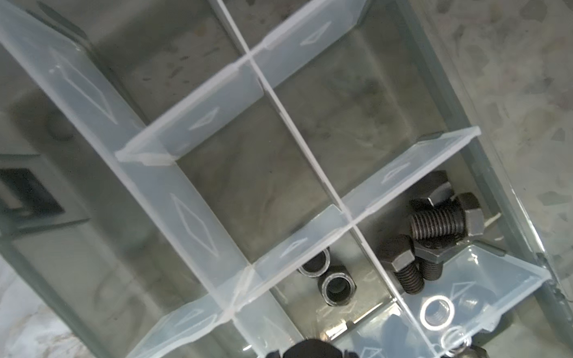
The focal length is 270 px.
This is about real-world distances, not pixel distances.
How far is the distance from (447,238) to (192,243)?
0.129 meters

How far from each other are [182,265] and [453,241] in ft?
0.520

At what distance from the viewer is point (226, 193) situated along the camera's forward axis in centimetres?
17.0

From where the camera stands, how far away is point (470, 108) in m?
0.165

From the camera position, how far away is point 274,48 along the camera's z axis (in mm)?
116

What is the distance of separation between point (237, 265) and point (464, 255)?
13.8 cm

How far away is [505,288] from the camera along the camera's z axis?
11.7 cm

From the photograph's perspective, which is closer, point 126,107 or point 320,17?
point 320,17

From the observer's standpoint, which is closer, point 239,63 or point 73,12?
point 239,63

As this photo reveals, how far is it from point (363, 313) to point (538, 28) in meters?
0.197

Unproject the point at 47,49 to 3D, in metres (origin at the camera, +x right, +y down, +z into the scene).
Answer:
(-0.098, -0.049, 0.133)

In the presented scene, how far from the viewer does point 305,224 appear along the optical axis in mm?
170

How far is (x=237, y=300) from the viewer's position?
120 millimetres

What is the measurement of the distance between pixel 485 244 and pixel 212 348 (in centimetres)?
18.3

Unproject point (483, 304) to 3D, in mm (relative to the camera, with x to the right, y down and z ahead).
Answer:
(96, 57, 118)

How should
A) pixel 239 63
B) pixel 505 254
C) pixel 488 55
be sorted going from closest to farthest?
pixel 239 63 < pixel 505 254 < pixel 488 55

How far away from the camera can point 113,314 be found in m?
0.175

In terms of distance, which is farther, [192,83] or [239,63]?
[192,83]

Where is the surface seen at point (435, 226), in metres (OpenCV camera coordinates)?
(0.078, 0.023, 0.135)

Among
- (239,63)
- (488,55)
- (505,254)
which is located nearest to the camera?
(239,63)

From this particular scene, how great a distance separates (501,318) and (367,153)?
0.146m

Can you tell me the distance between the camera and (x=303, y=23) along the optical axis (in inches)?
4.51

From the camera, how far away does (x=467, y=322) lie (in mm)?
116
